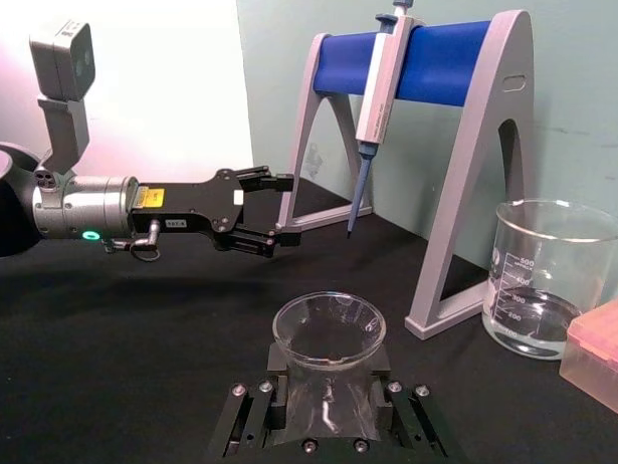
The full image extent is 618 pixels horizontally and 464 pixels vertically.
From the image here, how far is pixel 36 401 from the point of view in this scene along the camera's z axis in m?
0.31

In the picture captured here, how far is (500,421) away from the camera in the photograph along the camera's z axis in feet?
0.93

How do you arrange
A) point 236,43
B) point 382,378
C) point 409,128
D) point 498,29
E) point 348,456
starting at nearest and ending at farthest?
1. point 348,456
2. point 382,378
3. point 498,29
4. point 409,128
5. point 236,43

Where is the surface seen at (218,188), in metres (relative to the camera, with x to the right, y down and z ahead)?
(-0.084, -0.040, 0.367)

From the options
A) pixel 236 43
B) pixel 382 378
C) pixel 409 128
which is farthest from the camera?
pixel 236 43

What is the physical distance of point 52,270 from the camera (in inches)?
20.26

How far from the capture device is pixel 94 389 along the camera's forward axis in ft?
1.06

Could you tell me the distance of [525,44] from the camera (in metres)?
0.30

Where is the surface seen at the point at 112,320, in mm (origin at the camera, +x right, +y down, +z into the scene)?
(-205, 93, 410)

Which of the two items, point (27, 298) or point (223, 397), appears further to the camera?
point (27, 298)

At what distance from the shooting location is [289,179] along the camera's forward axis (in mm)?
399

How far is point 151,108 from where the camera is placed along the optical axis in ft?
3.21

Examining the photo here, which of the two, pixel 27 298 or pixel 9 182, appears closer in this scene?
pixel 9 182

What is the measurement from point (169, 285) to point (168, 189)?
0.15 meters

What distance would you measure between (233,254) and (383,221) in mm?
245

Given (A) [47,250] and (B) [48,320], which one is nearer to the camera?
(B) [48,320]

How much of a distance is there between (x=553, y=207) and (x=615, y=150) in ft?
0.21

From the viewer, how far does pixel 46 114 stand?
27.1cm

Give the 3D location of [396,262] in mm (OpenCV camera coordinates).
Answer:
(112, 39, 505)

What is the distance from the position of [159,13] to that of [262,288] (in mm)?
788

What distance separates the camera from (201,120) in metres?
1.04

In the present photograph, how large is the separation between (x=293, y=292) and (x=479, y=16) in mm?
359

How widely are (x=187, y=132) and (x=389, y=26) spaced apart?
0.78m
